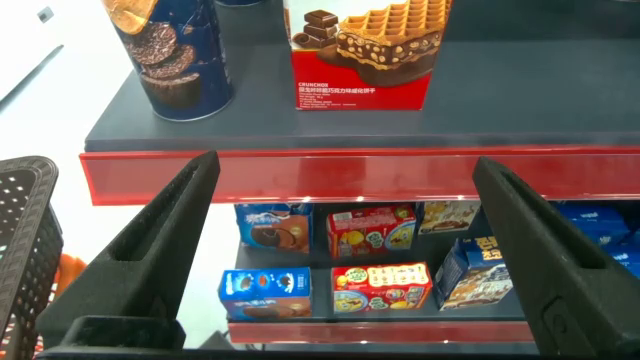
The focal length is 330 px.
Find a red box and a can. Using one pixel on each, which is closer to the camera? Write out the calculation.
Red box: pixel (376, 286), depth ≈ 49.9 cm
Can: pixel (167, 29), depth ≈ 20.3 cm
Compare the depths: 20.3 < 49.9
Closer: can
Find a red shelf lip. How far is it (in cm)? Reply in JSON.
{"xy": [416, 331], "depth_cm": 55.1}
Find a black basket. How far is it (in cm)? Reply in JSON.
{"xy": [30, 229], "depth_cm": 26.2}
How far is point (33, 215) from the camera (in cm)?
27.0
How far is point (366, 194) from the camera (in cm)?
24.6
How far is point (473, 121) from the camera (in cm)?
24.5
